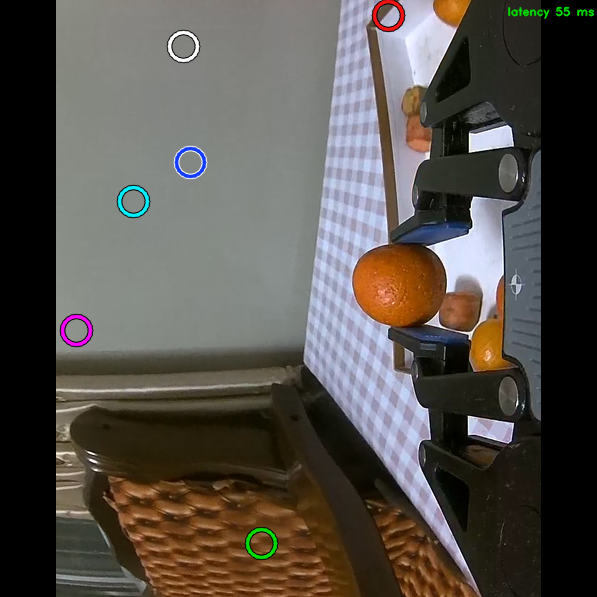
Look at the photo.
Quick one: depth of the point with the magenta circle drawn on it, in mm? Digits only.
555
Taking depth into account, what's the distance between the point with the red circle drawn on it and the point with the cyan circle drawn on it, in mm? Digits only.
423
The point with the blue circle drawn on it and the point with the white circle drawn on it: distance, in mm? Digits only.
181
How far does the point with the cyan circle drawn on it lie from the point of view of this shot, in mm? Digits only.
514
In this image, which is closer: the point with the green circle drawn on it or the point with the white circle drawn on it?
point with the white circle drawn on it
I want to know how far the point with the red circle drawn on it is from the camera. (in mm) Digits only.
280
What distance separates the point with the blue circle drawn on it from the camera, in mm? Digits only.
518
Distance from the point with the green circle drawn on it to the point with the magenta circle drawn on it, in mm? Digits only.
461
